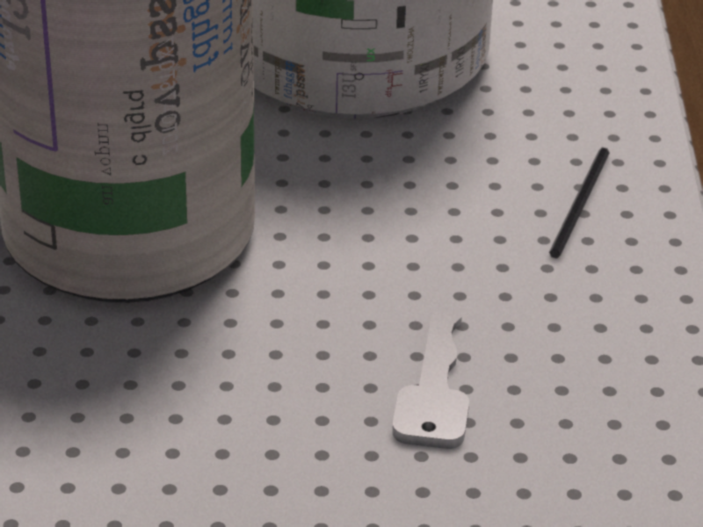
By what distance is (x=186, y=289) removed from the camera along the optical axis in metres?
0.589

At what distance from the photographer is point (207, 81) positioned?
0.550 m

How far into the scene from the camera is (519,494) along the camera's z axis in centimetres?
53.6

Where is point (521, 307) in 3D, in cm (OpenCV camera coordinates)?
(4.8, 1.3, 59.2)

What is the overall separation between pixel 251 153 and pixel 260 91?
0.278ft

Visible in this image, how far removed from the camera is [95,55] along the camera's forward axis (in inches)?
20.94

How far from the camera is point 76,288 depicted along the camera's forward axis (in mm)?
584

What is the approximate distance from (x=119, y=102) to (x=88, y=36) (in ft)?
0.070

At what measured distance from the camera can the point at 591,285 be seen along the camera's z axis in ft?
1.971

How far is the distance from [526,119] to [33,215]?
172 millimetres

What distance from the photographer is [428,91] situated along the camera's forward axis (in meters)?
0.656

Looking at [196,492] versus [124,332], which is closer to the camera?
[196,492]

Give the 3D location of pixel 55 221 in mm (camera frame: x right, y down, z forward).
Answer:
(-81, -11, 571)

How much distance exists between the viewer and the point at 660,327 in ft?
1.926

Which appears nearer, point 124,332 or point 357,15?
point 124,332

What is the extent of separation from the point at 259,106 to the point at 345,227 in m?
0.067

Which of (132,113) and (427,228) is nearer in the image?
(132,113)
